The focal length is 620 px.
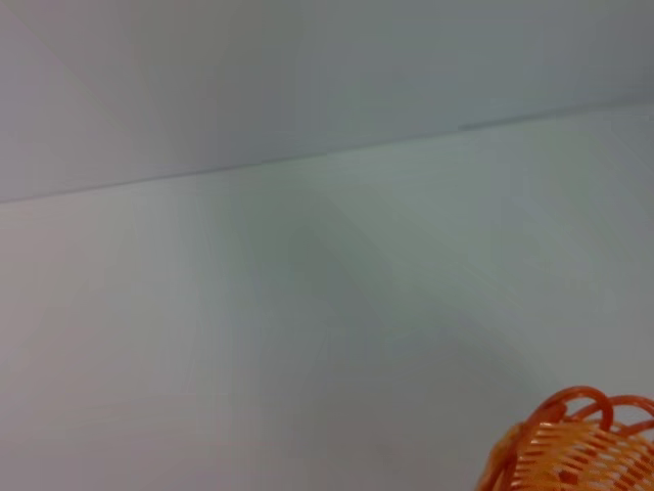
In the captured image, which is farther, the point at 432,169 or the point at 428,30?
the point at 432,169

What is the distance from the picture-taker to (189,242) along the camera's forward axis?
14.71 inches

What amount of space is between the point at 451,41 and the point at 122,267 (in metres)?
0.257

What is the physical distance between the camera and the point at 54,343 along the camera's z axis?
315 mm

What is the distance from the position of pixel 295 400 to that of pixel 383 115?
0.220m

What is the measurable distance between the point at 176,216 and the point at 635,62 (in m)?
0.490

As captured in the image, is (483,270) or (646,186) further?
(646,186)

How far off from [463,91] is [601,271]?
7.08 inches

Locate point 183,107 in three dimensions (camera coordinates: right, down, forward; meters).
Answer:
(-0.075, -0.078, 0.345)

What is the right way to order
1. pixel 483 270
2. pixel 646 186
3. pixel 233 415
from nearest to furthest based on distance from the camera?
pixel 233 415 < pixel 483 270 < pixel 646 186

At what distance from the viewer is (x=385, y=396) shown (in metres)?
0.366

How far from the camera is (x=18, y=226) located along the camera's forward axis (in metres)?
0.343

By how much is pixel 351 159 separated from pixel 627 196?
0.906 ft

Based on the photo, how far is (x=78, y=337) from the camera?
1.053 feet

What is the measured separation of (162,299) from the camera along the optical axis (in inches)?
13.69

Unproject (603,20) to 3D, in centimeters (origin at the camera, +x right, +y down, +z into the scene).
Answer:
(23.2, -18.7, 51.6)

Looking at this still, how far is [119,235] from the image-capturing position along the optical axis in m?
0.360

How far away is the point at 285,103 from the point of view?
15.00 inches

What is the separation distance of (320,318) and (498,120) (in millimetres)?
288

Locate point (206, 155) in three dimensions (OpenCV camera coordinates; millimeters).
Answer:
(-71, -58, 390)

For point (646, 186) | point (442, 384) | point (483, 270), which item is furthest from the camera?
point (646, 186)

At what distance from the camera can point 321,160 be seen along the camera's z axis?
0.451m

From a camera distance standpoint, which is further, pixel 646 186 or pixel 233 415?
pixel 646 186
